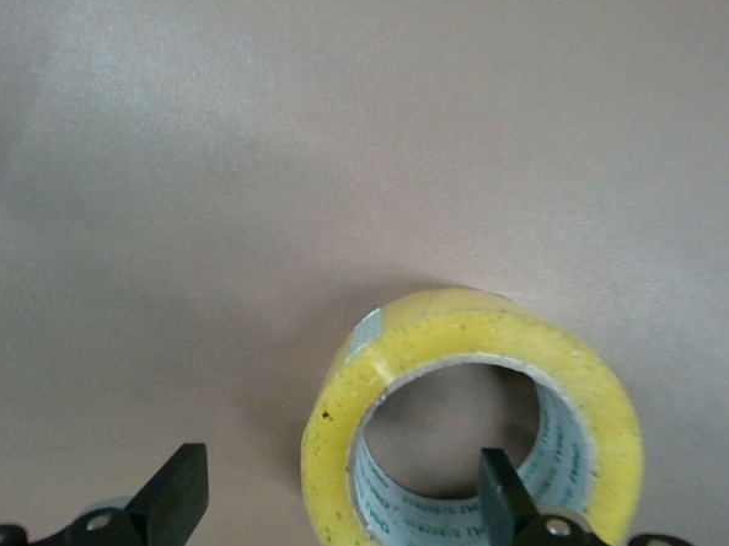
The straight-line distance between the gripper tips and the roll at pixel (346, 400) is 3.8 cm.
